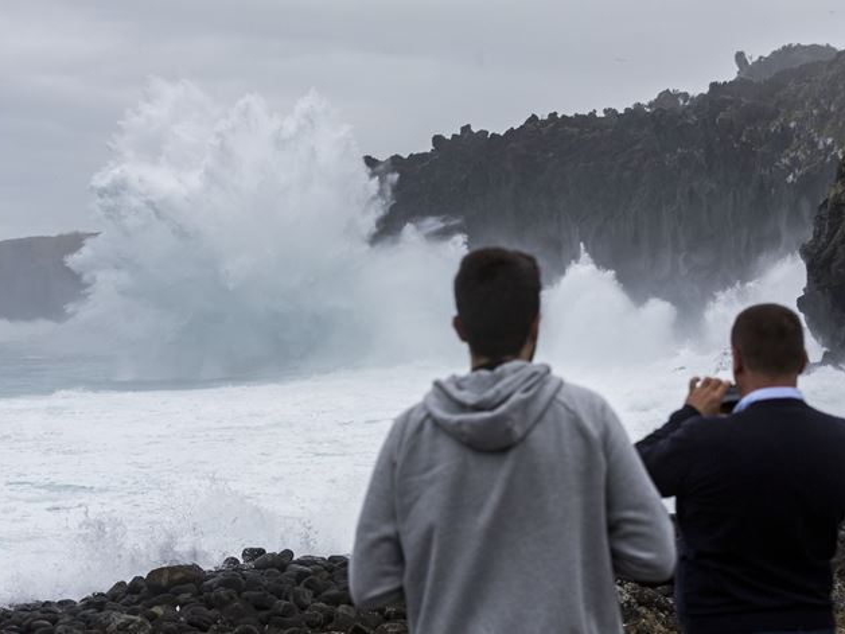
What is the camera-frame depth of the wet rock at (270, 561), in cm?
1052.3
